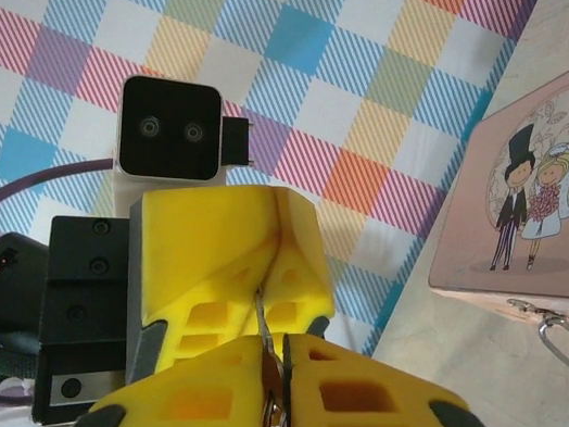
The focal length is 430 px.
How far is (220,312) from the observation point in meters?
0.098

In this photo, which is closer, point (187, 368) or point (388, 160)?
point (187, 368)

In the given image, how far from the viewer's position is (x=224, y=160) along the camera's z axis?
18.3 cm

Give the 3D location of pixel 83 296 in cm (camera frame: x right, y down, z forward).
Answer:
(-6.9, 2.8, 14.3)

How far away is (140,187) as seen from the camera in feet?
0.559

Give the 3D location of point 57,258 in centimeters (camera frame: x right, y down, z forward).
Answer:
(-7.7, 1.5, 14.2)

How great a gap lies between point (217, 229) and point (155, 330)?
26mm

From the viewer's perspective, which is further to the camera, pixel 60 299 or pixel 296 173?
pixel 296 173

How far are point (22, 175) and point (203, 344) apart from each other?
0.731 m

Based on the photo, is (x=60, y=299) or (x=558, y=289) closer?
(x=60, y=299)

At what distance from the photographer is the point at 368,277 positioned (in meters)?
0.747

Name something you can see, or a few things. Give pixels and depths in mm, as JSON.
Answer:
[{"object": "thin grey key", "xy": [263, 324], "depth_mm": 91}]

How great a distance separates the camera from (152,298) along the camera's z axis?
92 millimetres

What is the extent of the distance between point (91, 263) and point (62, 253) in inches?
0.40

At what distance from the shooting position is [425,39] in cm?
68.2

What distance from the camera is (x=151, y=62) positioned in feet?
2.196

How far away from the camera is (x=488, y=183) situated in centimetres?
37.5

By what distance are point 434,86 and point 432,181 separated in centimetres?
15.7
